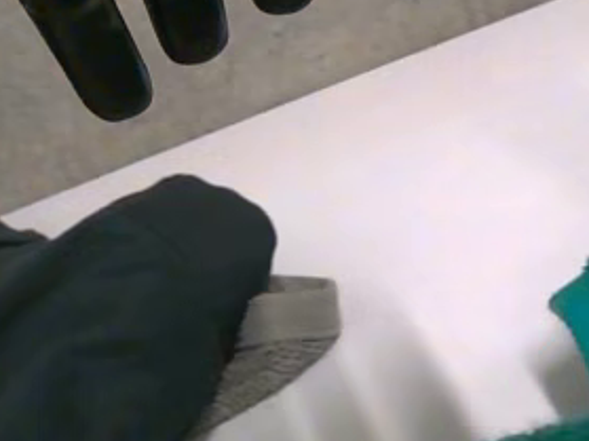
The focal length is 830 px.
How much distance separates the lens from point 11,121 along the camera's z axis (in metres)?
0.64

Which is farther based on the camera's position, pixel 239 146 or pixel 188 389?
pixel 239 146

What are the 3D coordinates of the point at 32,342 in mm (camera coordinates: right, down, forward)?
(-83, 40, 281)

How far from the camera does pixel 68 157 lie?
651 mm

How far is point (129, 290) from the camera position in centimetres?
28.9

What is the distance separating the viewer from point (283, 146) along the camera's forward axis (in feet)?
1.86

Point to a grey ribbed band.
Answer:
(277, 334)

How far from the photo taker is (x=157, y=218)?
310 millimetres

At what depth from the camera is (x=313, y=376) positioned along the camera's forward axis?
0.30 meters

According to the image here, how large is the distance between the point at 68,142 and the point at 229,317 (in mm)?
388

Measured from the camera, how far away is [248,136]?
617 mm

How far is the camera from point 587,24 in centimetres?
57.3

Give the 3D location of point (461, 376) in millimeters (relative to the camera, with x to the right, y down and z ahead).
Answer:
(56, 52, 271)

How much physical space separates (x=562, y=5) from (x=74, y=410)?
52.0cm

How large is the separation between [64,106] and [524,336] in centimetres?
45.0

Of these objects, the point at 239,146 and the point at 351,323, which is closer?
the point at 351,323

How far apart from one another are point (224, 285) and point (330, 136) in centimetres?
26.9
